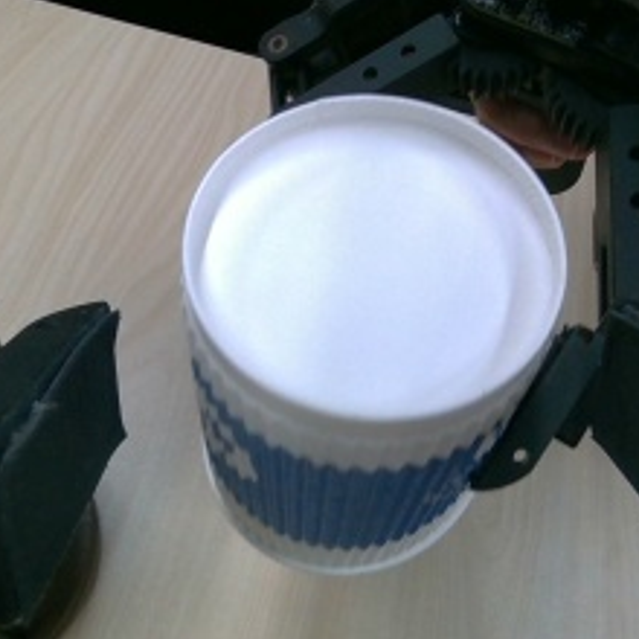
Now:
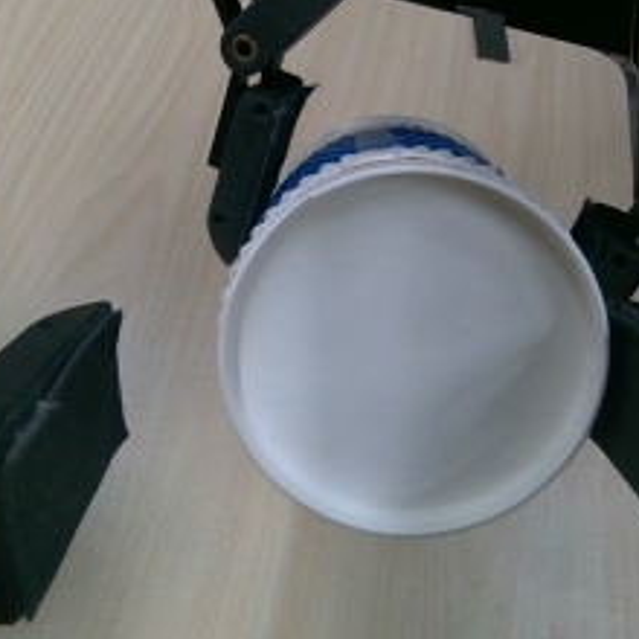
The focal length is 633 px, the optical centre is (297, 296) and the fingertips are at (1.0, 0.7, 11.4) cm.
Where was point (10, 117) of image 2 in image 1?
[73, 203]
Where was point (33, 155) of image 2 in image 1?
[92, 237]
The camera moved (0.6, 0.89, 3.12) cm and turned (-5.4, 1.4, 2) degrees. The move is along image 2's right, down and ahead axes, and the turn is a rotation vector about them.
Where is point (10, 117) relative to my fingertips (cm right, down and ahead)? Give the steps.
In image 1: (73, 203)
Lens distortion: small
With the camera's turn undone = (73, 203) rotated by (5.4, -1.4, -2) degrees = (47, 148)
Disparity in x = 47 - 10 = 37 px
Pixels from centre = 47 - 297 = -250 px
Depth = (focal length * move right - pixels from centre * move ahead) / disparity = (633 * 0.6 - (-250) * 3.12) / 37 = (379.8 - (-780)) / 37 = 1159.8 / 37 = 31.3 cm
Right of the camera ~ -14.4 cm
Down from the camera ~ -9.0 cm
Offset = (right, down, depth) - fingertips = (-14.4, -9.0, 31.3) - (1.0, 0.7, 11.4) = (-15.4, -9.7, 19.9) cm
If I closed now, would that point be between the fingertips? no
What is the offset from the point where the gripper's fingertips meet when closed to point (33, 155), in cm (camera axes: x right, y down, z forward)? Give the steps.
In image 1: (92, 237)
Lens distortion: small
With the camera's turn undone = (92, 237) rotated by (5.4, -1.4, -2) degrees = (69, 183)
Disparity in x = 69 - 33 = 36 px
Pixels from centre = 69 - 297 = -228 px
Depth = (focal length * move right - pixels from centre * move ahead) / disparity = (633 * 0.6 - (-228) * 3.12) / 36 = (379.8 - (-711.36)) / 36 = 1091.16 / 36 = 30.3 cm
Right of the camera = (x - centre x) * depth / focal length = (33 - 297) * 30.3 / 633 = -12.6 cm
Down from the camera = (y - centre y) * depth / focal length = (155 - 296) * 30.3 / 633 = -6.7 cm
Offset = (right, down, depth) - fingertips = (-12.6, -6.7, 30.3) - (1.0, 0.7, 11.4) = (-13.6, -7.4, 18.9) cm
If I closed now, would that point be between the fingertips? no
